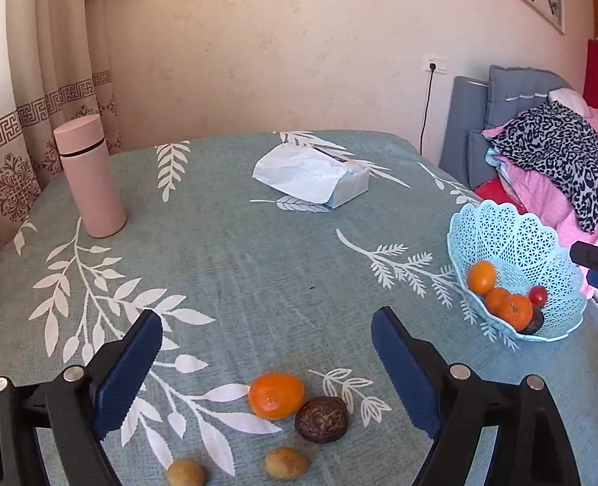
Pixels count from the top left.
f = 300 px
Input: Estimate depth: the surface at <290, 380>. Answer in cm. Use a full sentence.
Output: The surface at <290, 380> sits 20 centimetres from the camera.
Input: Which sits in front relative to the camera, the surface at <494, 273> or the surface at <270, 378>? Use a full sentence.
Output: Measured from the camera, the closer of the surface at <494, 273> and the surface at <270, 378> is the surface at <270, 378>.
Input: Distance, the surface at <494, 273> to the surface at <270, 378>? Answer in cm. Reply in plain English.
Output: Straight-line distance, the surface at <494, 273> to the surface at <270, 378>: 27 centimetres.
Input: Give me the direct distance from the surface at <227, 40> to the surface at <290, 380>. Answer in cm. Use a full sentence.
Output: The straight-line distance between the surface at <227, 40> and the surface at <290, 380> is 117 centimetres.
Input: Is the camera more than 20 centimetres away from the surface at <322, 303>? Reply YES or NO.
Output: YES.
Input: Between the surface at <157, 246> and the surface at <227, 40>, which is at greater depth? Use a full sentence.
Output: Looking at the surface at <157, 246> and the surface at <227, 40>, the one further back is the surface at <227, 40>.
